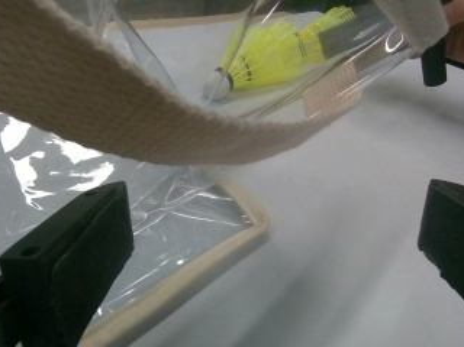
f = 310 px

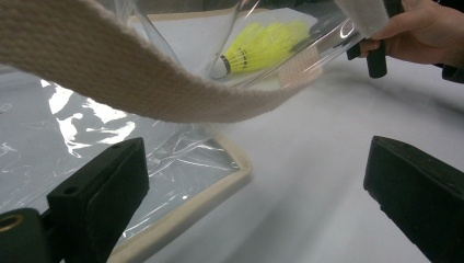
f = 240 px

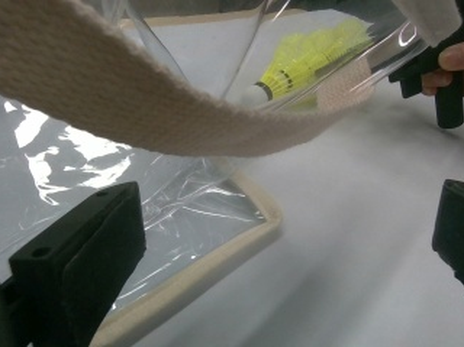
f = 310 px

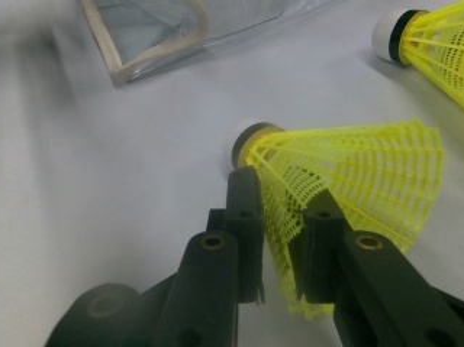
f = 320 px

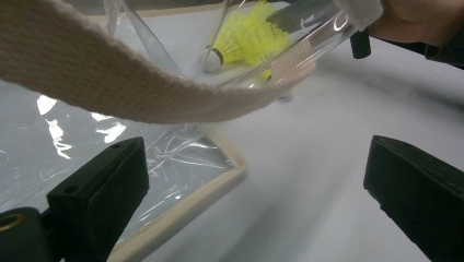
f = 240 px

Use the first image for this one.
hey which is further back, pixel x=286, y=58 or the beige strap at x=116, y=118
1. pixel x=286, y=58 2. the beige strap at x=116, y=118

1. pixel x=286, y=58

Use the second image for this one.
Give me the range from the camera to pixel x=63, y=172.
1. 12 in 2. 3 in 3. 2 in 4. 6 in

4. 6 in

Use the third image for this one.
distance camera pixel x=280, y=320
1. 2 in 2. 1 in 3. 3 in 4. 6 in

4. 6 in

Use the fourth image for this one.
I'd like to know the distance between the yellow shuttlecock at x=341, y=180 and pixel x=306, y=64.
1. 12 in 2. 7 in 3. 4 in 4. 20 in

3. 4 in

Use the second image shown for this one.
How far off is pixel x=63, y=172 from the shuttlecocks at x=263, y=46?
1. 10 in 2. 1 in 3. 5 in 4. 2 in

1. 10 in

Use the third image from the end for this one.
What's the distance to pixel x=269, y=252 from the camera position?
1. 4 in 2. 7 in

2. 7 in

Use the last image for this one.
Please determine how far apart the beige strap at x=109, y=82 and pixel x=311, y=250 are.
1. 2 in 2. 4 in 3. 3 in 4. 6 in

4. 6 in

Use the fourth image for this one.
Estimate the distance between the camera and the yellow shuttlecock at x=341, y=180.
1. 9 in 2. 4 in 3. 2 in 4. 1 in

2. 4 in

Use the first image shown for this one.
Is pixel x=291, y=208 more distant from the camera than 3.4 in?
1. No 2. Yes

2. Yes

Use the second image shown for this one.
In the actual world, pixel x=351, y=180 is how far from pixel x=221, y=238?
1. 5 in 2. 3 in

1. 5 in

